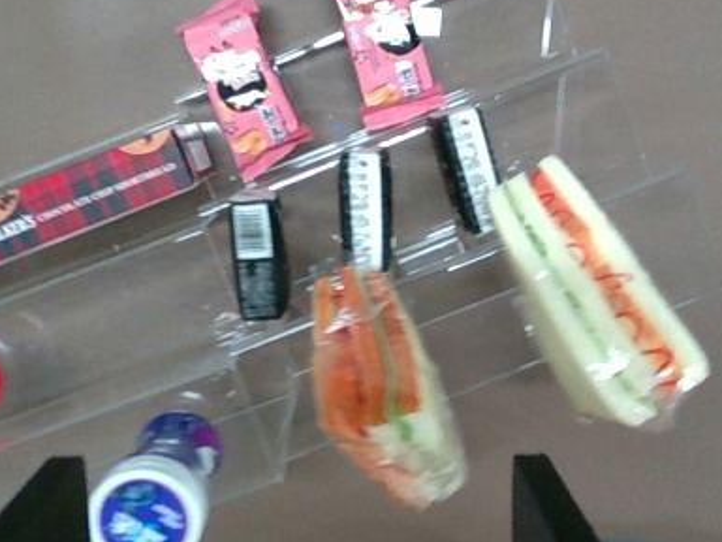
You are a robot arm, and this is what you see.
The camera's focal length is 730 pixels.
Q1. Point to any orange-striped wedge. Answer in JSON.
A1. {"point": [388, 382]}

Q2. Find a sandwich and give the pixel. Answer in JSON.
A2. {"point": [600, 292]}

